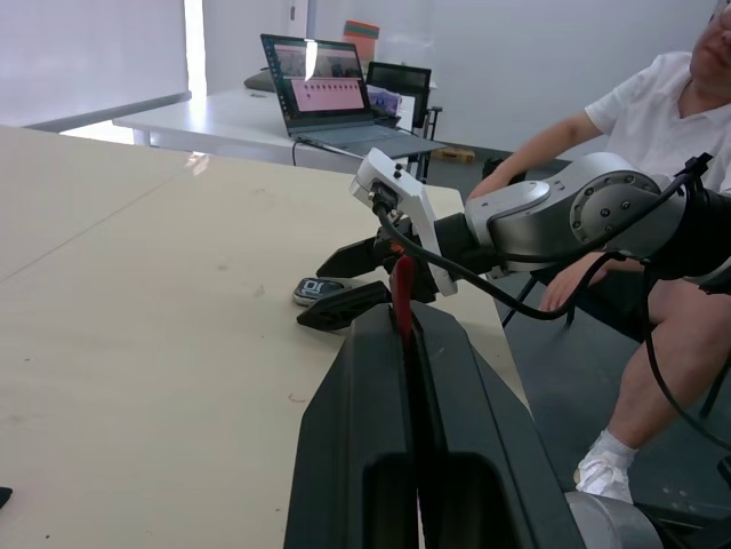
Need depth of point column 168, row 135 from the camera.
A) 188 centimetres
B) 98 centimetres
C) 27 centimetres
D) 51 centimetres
B
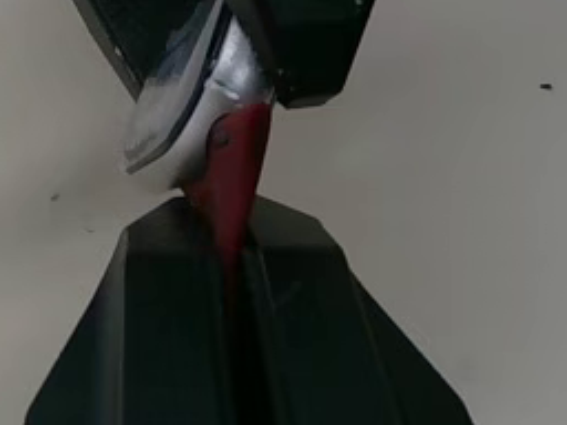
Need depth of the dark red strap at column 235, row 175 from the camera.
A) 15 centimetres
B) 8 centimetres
B
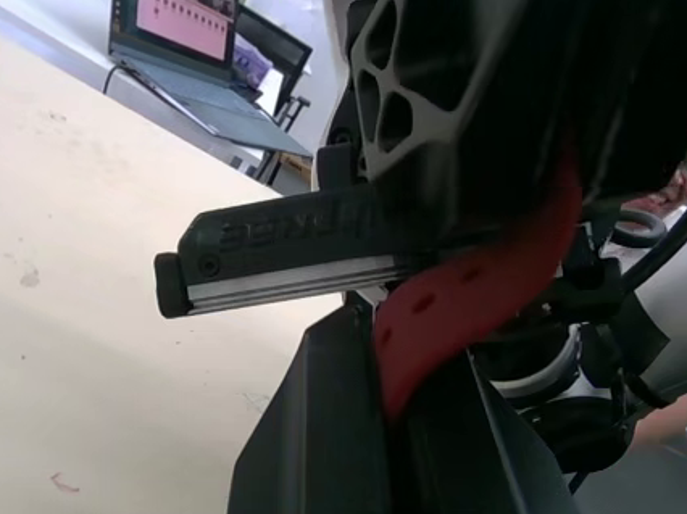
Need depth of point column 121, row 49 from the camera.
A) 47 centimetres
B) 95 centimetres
B
